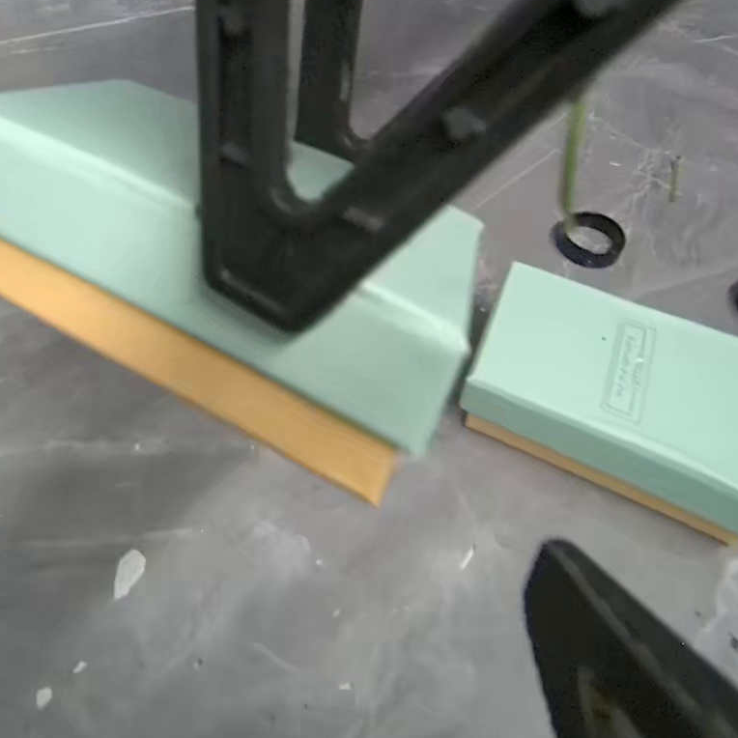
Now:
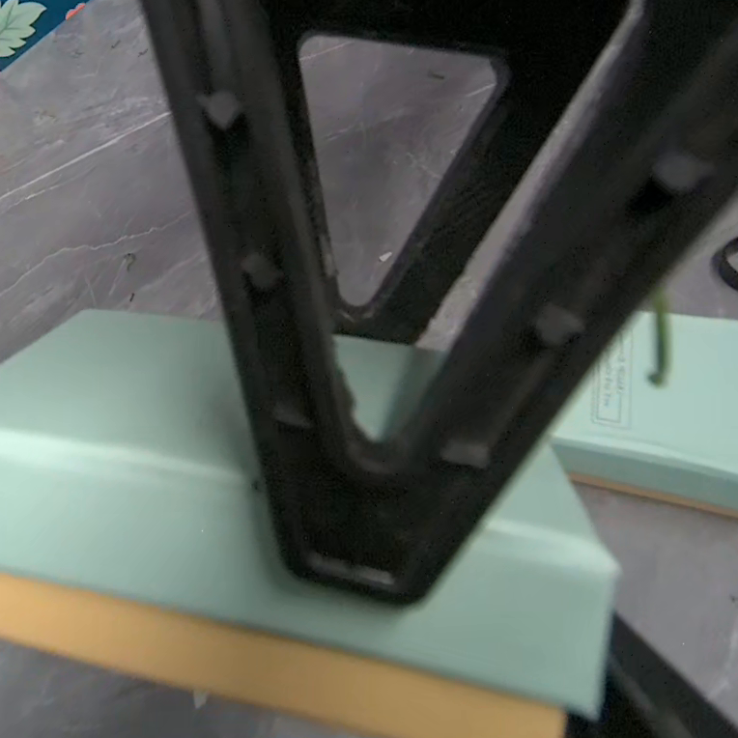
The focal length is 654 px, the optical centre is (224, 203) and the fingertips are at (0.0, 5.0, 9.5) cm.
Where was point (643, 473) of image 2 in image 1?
[639, 470]
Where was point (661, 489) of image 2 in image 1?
[651, 491]
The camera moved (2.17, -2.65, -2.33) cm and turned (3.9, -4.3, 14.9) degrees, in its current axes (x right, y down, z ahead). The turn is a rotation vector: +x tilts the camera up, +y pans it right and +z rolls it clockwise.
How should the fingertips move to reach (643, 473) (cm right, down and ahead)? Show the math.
In image 1: (639, 470)
Lens distortion: small
With the camera's turn undone = (639, 470) rotated by (-3.9, 4.3, -14.9) degrees = (790, 406)
Disparity in x = 790 - 643 = 147 px
Pixels from centre = 790 - 224 = 566 px
Depth = (focal length * move right - pixels from centre * move ahead) / disparity = (654 * 2.17 - 566 * (-2.33)) / 147 = (1419.18 - (-1318.78)) / 147 = 2737.96 / 147 = 18.6 cm
Right of the camera ≈ 12.0 cm
Down from the camera ≈ 7.2 cm
From the fingertips = (right, down, depth) - fingertips = (12.0, 7.2, 18.6) - (0.0, 5.0, 9.5) = (12.0, 2.2, 9.1) cm
Between the fingers? no
